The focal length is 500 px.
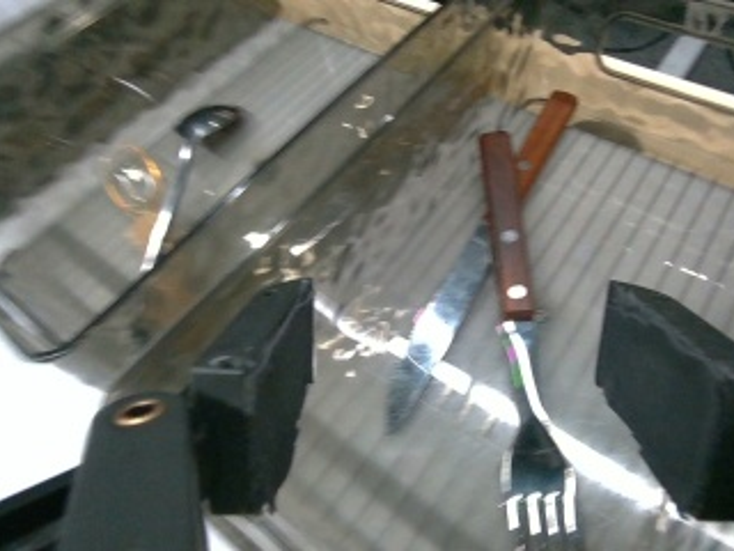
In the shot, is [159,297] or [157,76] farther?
[157,76]

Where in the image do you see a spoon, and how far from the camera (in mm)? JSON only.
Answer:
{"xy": [180, 173], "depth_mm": 293}

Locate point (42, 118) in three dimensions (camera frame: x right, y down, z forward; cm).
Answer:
(-17.1, -8.3, 27.7)

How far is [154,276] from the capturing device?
162 mm

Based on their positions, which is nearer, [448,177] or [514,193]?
[514,193]

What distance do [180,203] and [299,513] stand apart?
176 millimetres

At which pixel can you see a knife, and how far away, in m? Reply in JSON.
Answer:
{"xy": [462, 299], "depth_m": 0.222}

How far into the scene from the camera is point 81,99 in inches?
11.15

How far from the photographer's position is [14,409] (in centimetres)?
23.1

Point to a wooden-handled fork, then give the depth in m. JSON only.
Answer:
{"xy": [519, 334], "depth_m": 0.208}

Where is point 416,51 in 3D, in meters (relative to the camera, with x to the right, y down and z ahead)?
(0.022, -0.098, 0.216)

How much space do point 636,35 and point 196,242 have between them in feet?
0.710

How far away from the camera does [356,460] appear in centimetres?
19.4

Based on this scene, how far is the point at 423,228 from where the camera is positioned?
248 mm

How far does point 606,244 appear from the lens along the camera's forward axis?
0.226 metres

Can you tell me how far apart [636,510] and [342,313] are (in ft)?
0.455

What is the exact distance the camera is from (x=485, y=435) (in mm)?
191

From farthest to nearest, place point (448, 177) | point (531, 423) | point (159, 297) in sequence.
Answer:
point (448, 177) > point (531, 423) > point (159, 297)

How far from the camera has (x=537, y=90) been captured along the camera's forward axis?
0.890ft

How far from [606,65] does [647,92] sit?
0.025 m
